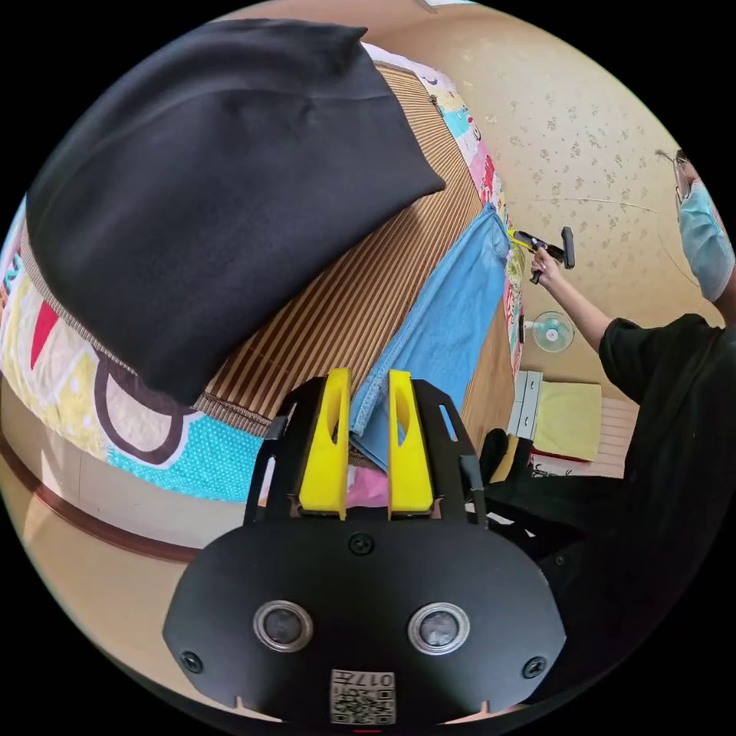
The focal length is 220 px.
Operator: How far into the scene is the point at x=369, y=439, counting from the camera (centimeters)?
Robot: 29.7 cm
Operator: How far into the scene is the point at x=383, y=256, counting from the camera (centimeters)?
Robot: 30.0 cm
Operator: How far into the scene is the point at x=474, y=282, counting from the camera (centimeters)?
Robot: 53.3 cm
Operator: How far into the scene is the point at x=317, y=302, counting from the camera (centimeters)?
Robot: 23.4 cm
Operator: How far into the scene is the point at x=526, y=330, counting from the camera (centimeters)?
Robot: 173.2 cm
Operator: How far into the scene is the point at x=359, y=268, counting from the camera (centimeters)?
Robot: 27.0 cm
